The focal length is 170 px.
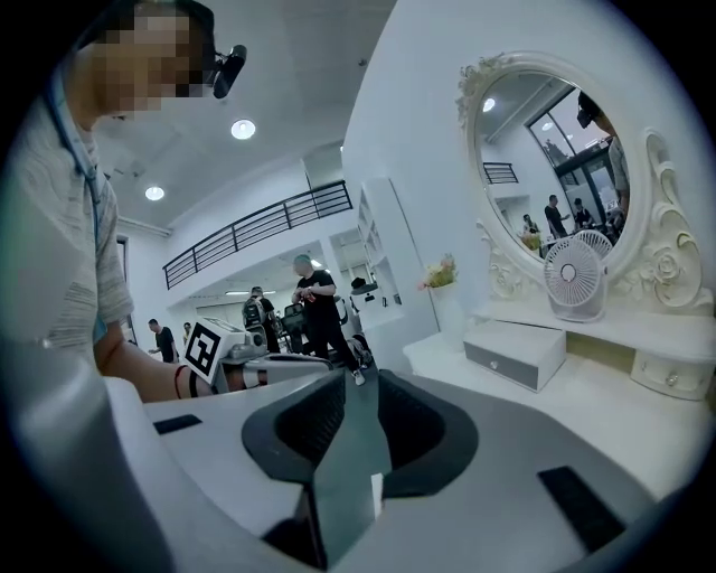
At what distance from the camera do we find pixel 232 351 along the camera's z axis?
169 mm

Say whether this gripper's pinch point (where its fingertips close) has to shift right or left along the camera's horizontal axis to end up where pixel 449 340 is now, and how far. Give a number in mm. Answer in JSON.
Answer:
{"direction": "right", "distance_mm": 318}

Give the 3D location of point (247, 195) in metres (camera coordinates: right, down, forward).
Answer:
(-2.974, -2.413, 3.658)

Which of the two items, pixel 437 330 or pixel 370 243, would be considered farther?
pixel 370 243

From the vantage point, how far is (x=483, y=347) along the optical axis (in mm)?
366

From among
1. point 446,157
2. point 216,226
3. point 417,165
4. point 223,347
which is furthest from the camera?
point 216,226

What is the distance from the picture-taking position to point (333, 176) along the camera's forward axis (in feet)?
12.69

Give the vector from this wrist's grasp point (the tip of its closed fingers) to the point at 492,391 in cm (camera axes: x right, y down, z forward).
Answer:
(31.1, 18.8, 18.4)

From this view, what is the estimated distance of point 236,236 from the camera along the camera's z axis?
356.1 centimetres

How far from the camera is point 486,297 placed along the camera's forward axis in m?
0.64

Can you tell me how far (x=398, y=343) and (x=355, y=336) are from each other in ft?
4.07

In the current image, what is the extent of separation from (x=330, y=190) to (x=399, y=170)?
3.22 meters

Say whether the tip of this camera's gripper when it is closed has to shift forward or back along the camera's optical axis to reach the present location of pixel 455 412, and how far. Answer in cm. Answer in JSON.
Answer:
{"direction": "back", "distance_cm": 5.3}

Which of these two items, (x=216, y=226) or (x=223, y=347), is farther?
(x=216, y=226)

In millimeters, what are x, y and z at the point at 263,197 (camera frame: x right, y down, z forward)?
(-2477, -2278, 3680)

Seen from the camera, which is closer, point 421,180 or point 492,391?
point 492,391

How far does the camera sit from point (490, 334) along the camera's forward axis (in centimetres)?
40.1

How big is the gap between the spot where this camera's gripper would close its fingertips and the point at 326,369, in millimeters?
97

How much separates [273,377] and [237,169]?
5471 mm

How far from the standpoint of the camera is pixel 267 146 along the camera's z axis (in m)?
3.12

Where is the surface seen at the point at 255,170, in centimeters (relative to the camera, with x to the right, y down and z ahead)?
(-282.5, -312.8, 359.5)

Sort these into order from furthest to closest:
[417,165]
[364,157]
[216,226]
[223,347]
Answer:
[216,226], [364,157], [417,165], [223,347]

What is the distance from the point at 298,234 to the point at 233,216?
79.61 inches

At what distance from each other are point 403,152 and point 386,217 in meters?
0.50

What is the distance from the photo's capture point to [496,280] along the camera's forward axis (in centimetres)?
54.9

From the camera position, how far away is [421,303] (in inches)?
51.41

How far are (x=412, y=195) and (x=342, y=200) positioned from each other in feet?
10.27
